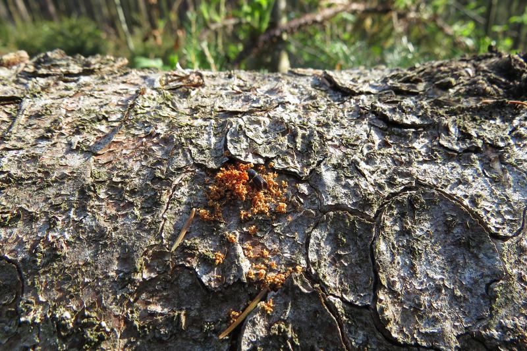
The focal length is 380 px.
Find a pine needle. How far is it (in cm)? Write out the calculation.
Pixel: (244, 313)
Opposite edges: (221, 338), (267, 288)
Size in the image = sqrt((267 - 221)**2 + (338 - 288)**2) = 68 px
Physical size ~ 1.4 cm
Distance from the camera = focal length * physical size / size in the image = 380 * 1.4 / 68 = 7.8 cm
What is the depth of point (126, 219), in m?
0.086
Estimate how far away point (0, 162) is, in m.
0.092
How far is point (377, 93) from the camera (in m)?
0.107
